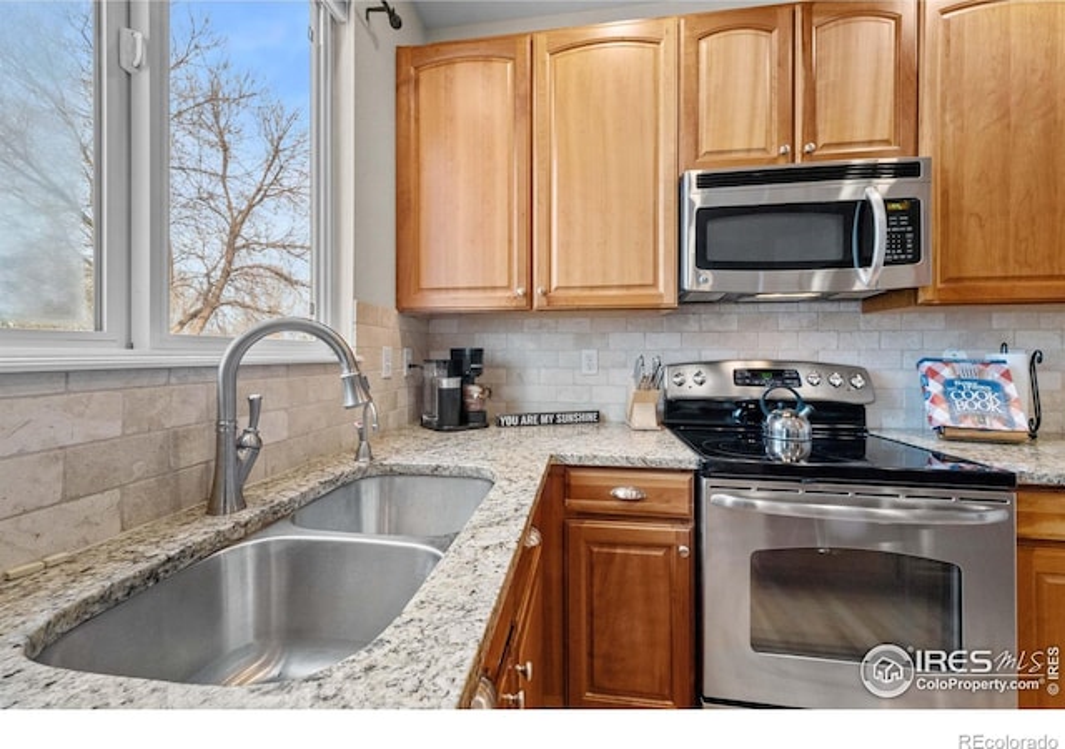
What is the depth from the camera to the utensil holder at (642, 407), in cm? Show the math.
Edges: (644, 389), (644, 430)
True span parallel to the image plane: about 16.1 cm
Span in the image = 430 - 389 = 41 px
Focal length: about 490 px
Depth = focal length * true span / span in the image = 490 * 16.1 / 41 = 192.4 cm
